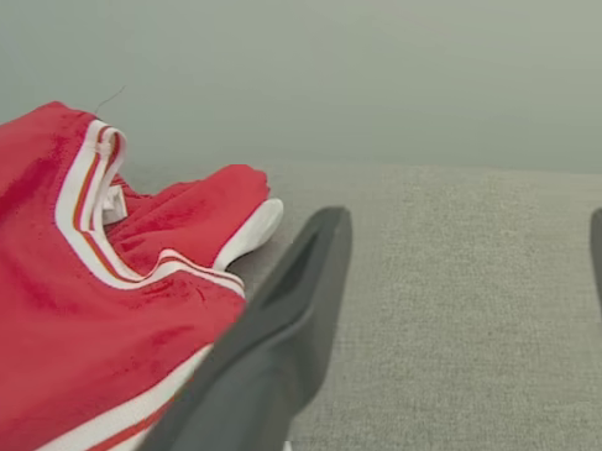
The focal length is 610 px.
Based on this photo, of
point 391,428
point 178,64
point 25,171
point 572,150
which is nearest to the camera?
point 391,428

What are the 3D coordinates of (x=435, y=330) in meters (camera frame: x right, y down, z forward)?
(0.068, 0.053, 0.301)

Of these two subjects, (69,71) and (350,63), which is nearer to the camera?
(350,63)

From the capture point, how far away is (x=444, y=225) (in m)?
0.387

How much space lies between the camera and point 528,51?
0.697 m

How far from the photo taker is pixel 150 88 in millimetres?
829

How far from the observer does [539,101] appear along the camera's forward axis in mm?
725

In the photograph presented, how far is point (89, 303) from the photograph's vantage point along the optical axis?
28.1 centimetres

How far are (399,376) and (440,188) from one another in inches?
7.89

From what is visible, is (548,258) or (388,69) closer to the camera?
(548,258)

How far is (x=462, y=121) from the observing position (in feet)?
2.493

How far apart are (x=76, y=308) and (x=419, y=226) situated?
0.203 m

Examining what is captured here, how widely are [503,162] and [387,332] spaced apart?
0.537 metres

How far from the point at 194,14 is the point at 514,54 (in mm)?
394

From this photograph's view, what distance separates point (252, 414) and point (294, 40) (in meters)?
0.724

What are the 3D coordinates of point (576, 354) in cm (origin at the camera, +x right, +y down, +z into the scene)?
(13.3, 6.4, 27.5)

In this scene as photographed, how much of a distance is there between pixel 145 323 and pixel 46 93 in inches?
27.29

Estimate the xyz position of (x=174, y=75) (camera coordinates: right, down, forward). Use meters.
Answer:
(-0.154, -0.191, 0.813)

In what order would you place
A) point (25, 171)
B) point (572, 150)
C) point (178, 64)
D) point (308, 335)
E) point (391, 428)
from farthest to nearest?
point (178, 64)
point (572, 150)
point (25, 171)
point (391, 428)
point (308, 335)

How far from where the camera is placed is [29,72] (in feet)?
2.799

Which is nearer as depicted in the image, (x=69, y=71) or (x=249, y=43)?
(x=249, y=43)

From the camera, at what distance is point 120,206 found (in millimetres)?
379

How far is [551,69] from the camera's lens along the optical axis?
0.701m
